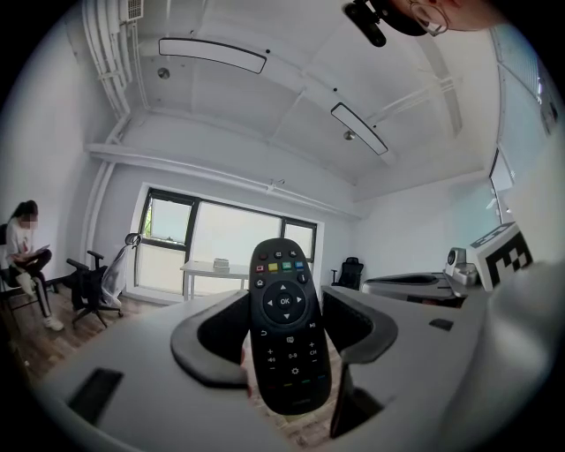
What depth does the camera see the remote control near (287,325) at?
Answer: About 0.09 metres.
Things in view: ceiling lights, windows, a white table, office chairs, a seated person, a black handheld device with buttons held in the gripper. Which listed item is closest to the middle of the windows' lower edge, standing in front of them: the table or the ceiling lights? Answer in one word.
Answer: Table
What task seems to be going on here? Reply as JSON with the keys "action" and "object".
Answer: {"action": "gripping", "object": "remote control"}
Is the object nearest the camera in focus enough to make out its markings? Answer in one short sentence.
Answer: Yes, its markings are clear enough to make out the word OK.
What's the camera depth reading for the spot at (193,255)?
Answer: About 2.01 metres.
